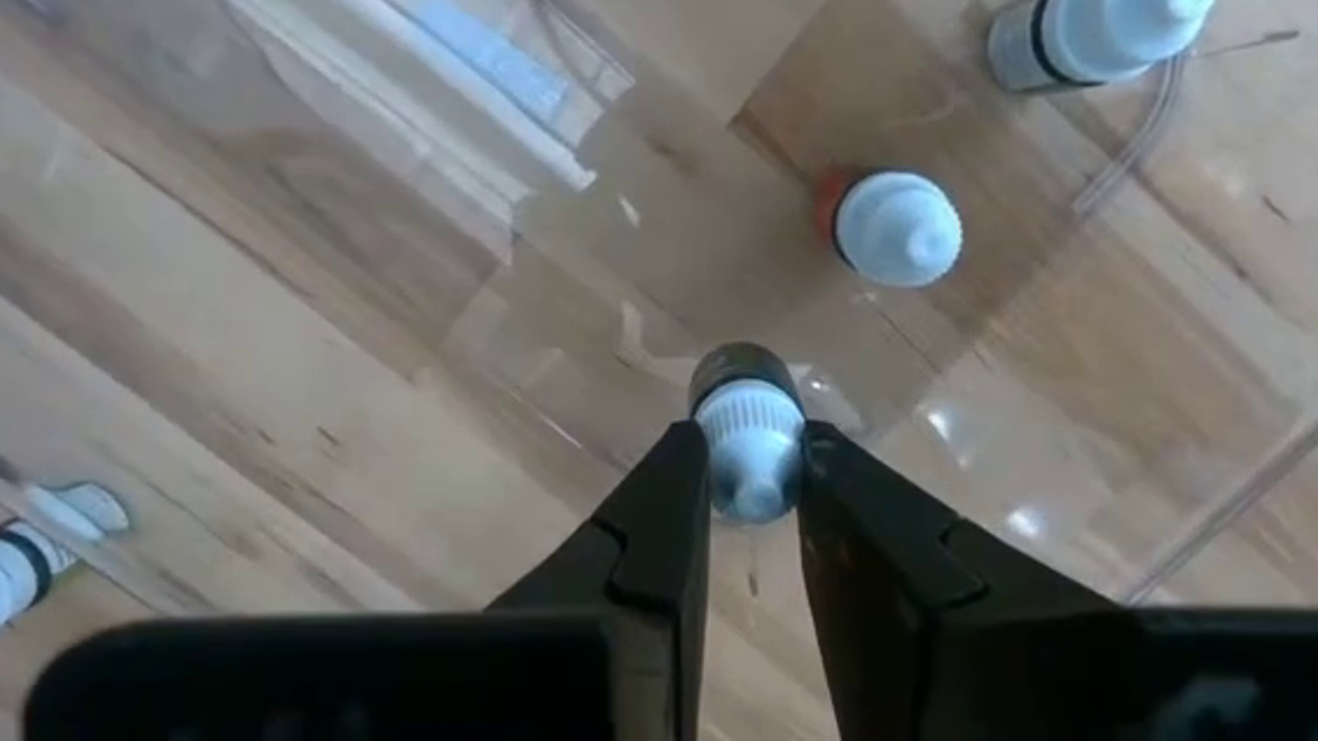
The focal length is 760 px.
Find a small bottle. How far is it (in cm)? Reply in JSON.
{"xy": [889, 216], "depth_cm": 12.2}
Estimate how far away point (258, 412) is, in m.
0.174
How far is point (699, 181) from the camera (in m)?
0.157
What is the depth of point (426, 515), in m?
0.178
